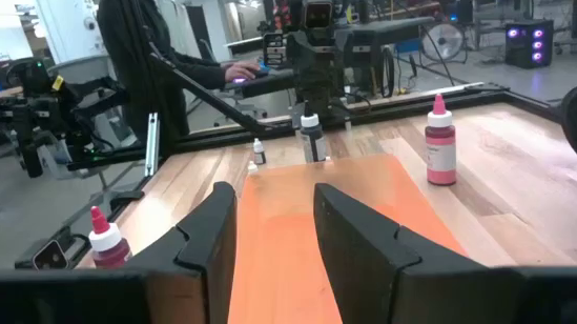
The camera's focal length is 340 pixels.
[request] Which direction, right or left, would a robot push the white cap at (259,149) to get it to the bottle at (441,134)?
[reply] right
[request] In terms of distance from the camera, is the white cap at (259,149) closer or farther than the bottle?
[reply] farther
